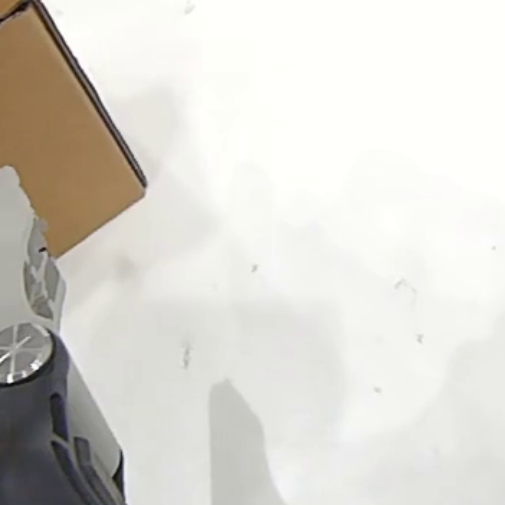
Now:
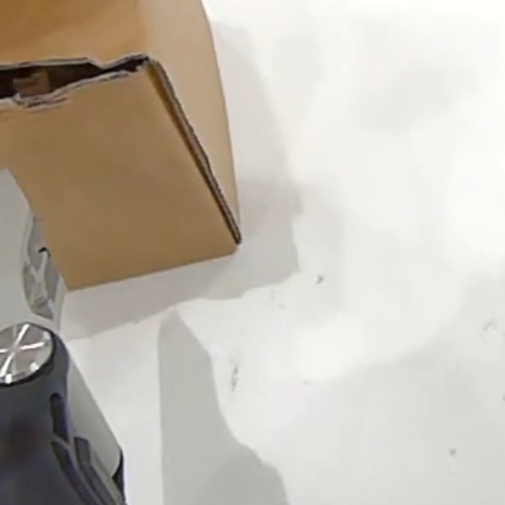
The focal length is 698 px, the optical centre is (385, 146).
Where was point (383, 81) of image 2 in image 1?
[288, 105]
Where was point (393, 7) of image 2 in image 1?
[293, 46]
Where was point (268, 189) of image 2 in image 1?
[194, 204]
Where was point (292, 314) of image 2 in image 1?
[221, 300]
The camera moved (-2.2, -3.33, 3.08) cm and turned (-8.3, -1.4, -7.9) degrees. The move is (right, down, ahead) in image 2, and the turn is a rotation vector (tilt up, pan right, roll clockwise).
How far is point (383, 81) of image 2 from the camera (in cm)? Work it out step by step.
In image 1: (288, 105)
Lens distortion: small
Corrected for the turn = (288, 105) rotated by (8.3, 1.4, 7.9) degrees = (317, -10)
Parallax in y = -10 - 81 = -91 px
Pixels from centre = -10 - 146 = -156 px
Depth = (focal length * move down - pixels from centre * move ahead) / parallax = (698 * (-3.33) - (-156) * 3.08) / (-91) = (-2324.34 - (-480.48)) / (-91) = -1843.86 / (-91) = 20.3 cm
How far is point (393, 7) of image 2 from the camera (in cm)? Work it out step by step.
In image 1: (293, 46)
Lens distortion: small
Corrected for the turn = (293, 46) rotated by (8.3, 1.4, 7.9) degrees = (330, -70)
Parallax in y = -70 - 7 = -77 px
Pixels from centre = -70 - 146 = -216 px
Depth = (focal length * move down - pixels from centre * move ahead) / parallax = (698 * (-3.33) - (-216) * 3.08) / (-77) = (-2324.34 - (-665.28)) / (-77) = -1659.06 / (-77) = 21.5 cm
